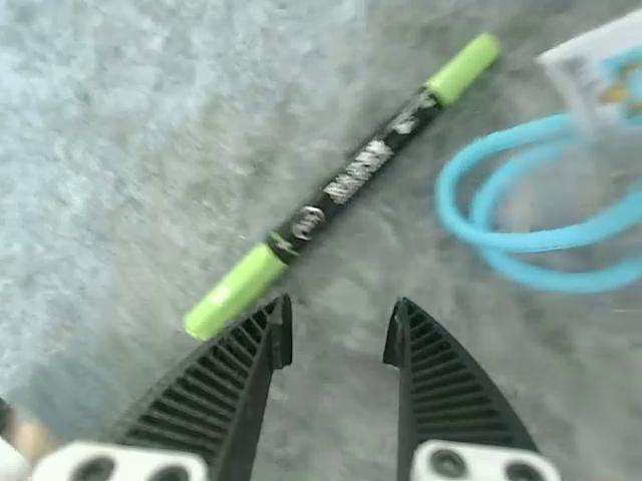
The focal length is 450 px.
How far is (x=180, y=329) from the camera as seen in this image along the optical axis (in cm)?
16.6

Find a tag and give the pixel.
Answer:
(591, 61)

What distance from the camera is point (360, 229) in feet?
0.516

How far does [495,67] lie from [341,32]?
0.055 m

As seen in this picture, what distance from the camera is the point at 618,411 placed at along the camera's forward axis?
0.141 m

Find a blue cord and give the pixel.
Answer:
(546, 239)

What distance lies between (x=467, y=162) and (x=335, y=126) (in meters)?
0.047

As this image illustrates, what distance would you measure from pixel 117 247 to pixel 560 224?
157 millimetres

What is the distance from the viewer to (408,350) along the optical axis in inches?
4.36

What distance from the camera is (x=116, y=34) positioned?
176 millimetres

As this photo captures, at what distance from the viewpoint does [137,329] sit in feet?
0.552

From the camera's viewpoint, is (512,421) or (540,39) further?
(540,39)

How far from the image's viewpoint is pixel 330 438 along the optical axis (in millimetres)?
155

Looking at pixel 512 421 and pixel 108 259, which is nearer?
pixel 512 421

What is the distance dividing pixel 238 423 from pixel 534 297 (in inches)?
4.09

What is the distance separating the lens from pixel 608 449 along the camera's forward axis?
0.141 metres

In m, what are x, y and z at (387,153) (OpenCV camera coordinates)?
(0.020, -0.029, 0.152)

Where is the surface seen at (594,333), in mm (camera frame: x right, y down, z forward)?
(84, 29, 144)

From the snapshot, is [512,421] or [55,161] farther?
[55,161]
